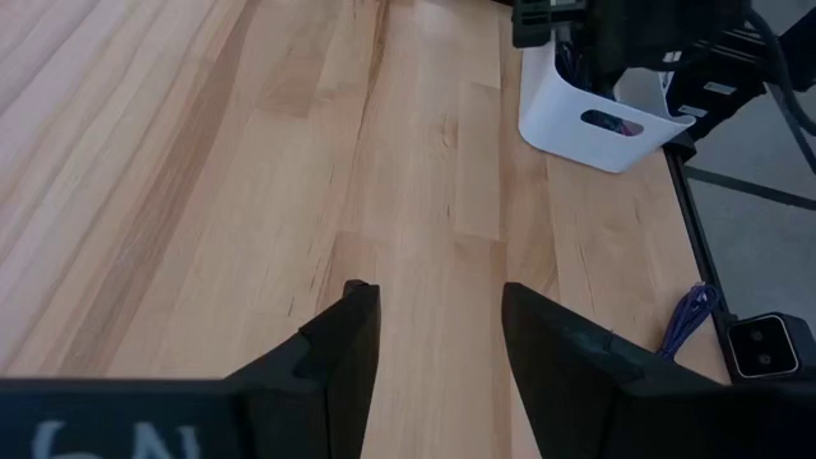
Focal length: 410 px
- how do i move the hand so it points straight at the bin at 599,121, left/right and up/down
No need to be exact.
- Right by 17 centimeters and up by 2 centimeters.
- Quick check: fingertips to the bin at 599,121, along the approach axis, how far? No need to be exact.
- About 30 centimeters.
